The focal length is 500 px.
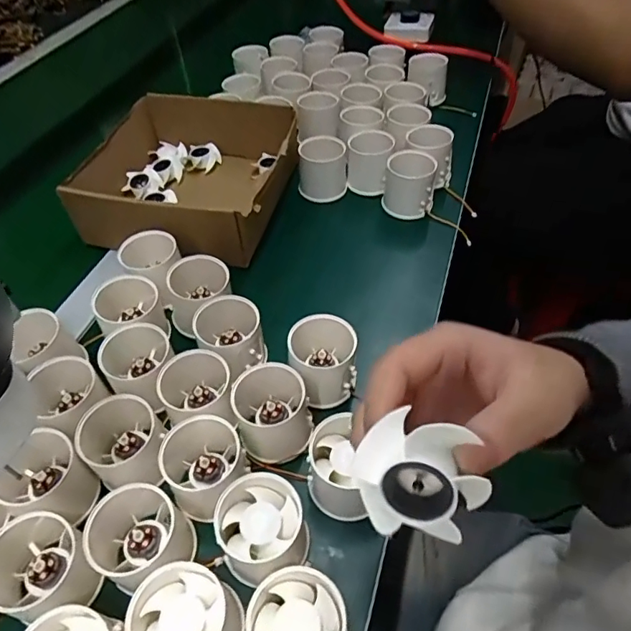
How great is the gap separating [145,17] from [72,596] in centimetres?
116.3

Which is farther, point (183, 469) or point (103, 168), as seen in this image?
point (103, 168)

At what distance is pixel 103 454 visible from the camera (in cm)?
36.0

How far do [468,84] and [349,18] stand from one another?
222 millimetres

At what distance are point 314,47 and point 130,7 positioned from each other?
1.894 ft

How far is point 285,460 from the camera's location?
0.365 meters

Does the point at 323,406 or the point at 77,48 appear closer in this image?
the point at 323,406

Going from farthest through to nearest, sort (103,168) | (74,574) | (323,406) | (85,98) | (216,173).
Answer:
1. (85,98)
2. (216,173)
3. (103,168)
4. (323,406)
5. (74,574)

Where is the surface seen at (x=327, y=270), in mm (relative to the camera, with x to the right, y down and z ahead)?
(14, -53, 598)

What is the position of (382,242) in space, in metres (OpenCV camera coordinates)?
(0.075, -0.082, 0.561)

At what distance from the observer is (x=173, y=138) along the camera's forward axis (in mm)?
621

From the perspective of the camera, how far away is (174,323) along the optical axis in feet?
1.445

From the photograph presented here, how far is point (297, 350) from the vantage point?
0.409 metres

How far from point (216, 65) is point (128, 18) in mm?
399

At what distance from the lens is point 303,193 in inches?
22.43

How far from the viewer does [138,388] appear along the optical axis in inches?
14.47

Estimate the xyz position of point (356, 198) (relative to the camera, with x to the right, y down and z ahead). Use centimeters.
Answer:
(4.7, -13.2, 56.7)

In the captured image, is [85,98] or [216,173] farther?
[85,98]

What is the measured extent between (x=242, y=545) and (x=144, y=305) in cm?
23.0

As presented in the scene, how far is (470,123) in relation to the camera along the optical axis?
671mm

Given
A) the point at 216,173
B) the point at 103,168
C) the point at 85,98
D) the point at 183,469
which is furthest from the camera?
the point at 85,98

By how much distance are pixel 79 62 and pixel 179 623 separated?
1.249m

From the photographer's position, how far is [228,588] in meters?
0.308
